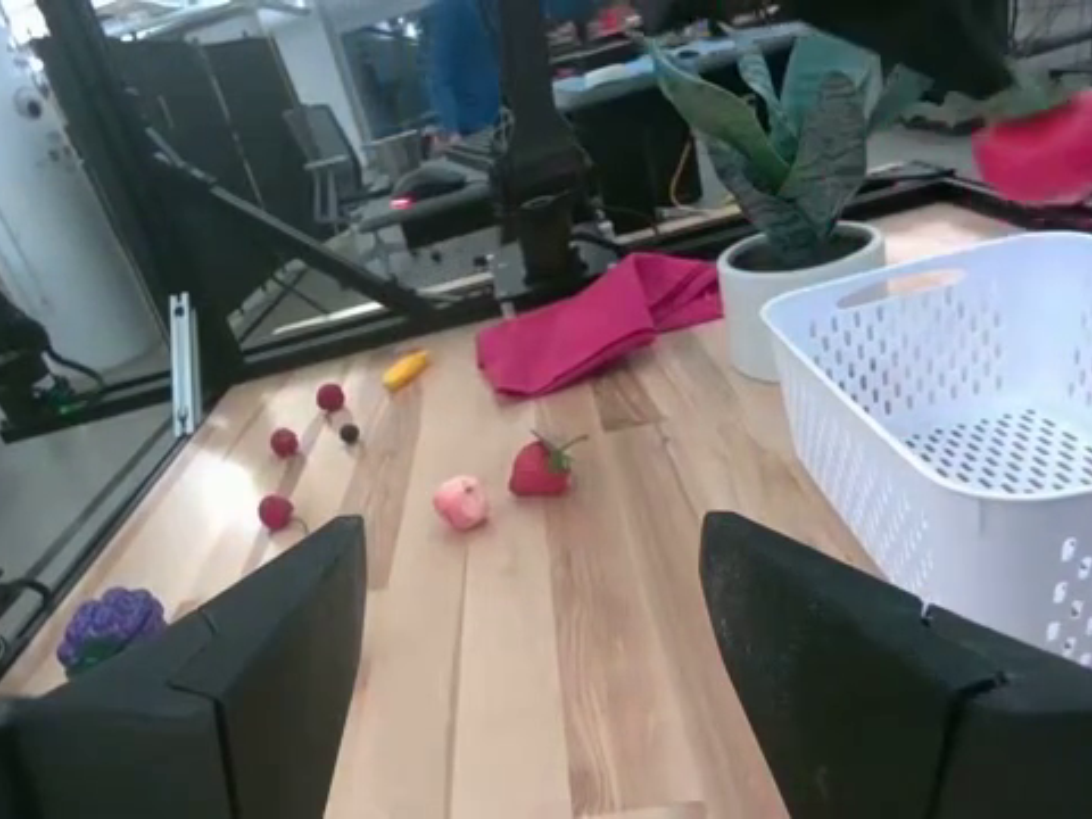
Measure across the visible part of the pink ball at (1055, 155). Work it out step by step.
Actual size ≈ 3.2 cm
Opposite edges: (1040, 114), (1073, 203)
Size in the image = √((1073 - 1040)² + (203 - 114)²) = 95 px
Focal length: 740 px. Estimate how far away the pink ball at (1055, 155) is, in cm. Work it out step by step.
Depth = focal length · actual size / size in the image = 740 · 3.2 / 95 = 24.9 cm
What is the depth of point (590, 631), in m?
0.327
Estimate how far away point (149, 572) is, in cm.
48.3
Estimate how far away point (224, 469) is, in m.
0.597
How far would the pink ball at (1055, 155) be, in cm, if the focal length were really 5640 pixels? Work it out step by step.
Depth = focal length · actual size / size in the image = 5640 · 3.2 / 95 = 190.0 cm
